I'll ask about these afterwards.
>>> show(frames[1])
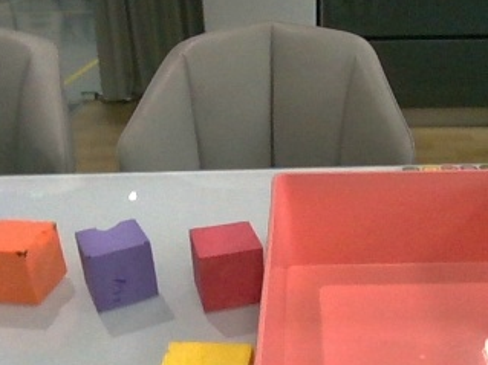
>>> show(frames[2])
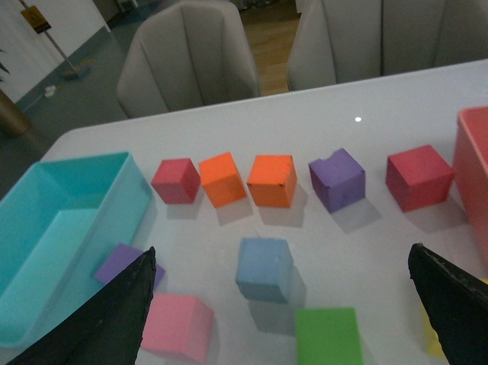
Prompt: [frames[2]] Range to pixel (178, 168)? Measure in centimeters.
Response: 54.0

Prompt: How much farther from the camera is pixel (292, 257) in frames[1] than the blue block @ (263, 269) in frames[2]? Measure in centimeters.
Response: 26.4

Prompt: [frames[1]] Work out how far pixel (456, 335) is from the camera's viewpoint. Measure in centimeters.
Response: 51.1

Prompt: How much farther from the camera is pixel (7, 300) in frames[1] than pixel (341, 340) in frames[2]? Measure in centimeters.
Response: 31.1

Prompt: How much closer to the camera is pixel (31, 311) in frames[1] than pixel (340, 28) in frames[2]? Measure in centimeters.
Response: 19.1

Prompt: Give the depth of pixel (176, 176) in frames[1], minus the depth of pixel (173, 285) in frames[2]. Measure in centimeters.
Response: 43.5

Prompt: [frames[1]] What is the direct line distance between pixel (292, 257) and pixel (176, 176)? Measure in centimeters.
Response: 31.8

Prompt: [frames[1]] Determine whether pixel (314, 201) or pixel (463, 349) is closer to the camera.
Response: pixel (463, 349)

